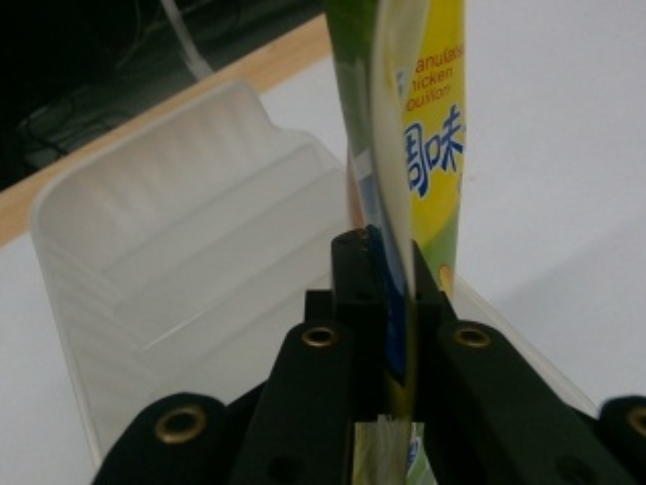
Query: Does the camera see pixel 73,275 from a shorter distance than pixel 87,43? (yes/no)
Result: Yes
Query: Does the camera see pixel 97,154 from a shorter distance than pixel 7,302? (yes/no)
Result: Yes
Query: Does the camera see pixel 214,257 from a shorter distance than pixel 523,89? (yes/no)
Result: Yes
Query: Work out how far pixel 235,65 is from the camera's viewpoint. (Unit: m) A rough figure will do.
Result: 0.43
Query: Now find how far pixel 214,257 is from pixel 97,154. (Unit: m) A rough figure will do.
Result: 0.08
